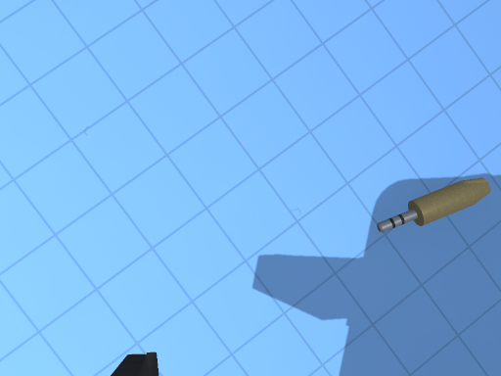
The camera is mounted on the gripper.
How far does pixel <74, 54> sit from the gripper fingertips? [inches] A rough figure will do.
The fingertips are 5 inches from pixel <74, 54>.
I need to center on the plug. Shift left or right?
Looks like right.
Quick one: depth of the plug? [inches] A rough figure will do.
Estimated at 6 inches.
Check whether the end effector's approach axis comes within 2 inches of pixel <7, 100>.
no
